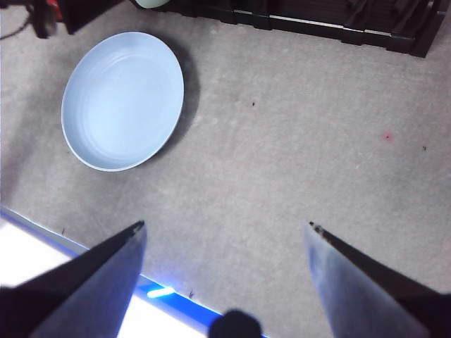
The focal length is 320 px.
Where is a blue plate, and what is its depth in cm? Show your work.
Pixel: (122, 98)
Edges: (90, 166), (155, 37)
Size in pixels = √((155 - 90)² + (166 - 37)²) = 144 px
Actual size ≈ 19.9 cm
Distance from the camera = focal length × actual size / size in pixels = 320 × 19.9 / 144 = 44.2 cm
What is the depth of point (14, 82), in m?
0.545
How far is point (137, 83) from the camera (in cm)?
46.2
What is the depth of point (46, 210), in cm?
48.3
